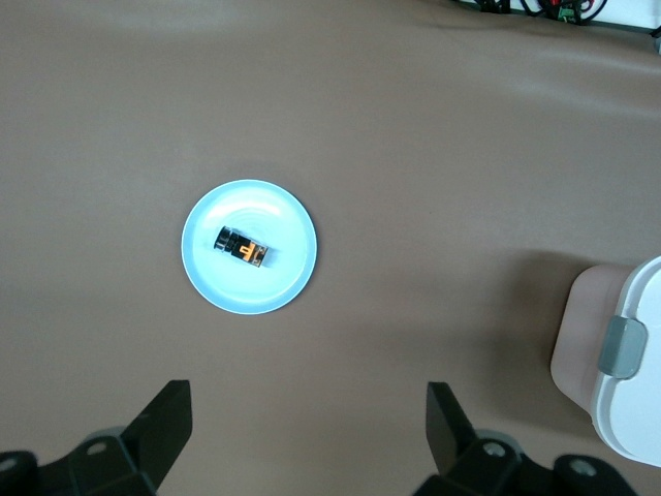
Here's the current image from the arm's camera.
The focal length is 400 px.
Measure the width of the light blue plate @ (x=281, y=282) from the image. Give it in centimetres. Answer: 18.8 centimetres
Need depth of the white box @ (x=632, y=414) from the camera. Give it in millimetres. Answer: 433 millimetres
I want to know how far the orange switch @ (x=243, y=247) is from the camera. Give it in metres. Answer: 0.529 metres
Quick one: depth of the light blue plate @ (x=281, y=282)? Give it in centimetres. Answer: 56.7 centimetres
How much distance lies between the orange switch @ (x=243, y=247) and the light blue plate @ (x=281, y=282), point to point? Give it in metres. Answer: 0.077 metres
